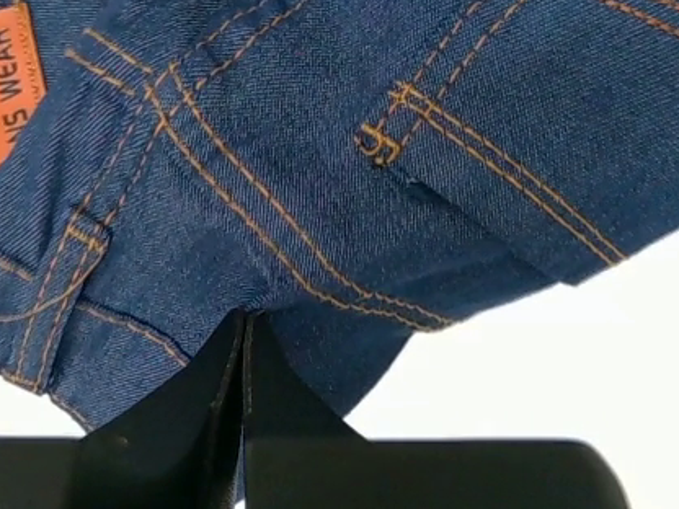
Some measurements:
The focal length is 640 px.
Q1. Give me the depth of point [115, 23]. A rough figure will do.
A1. 15 centimetres

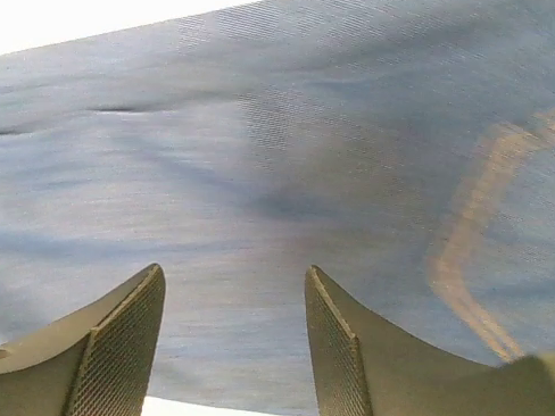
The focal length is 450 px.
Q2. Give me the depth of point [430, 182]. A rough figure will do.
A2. 19 centimetres

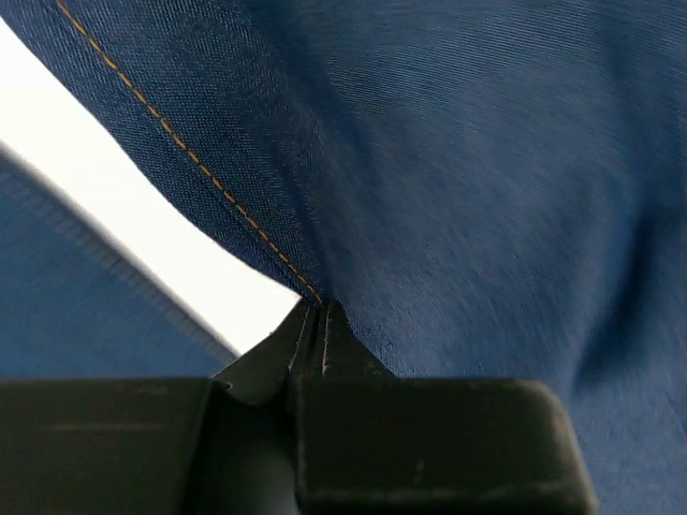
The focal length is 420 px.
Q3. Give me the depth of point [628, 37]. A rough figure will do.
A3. 11 centimetres

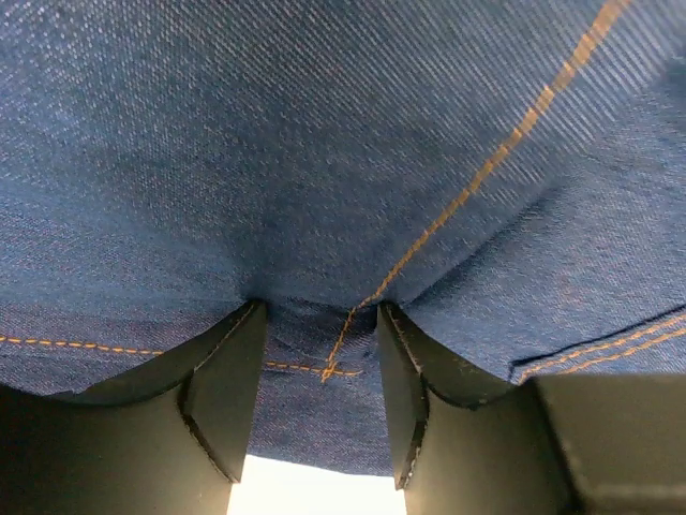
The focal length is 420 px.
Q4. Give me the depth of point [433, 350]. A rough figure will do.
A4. 9 centimetres

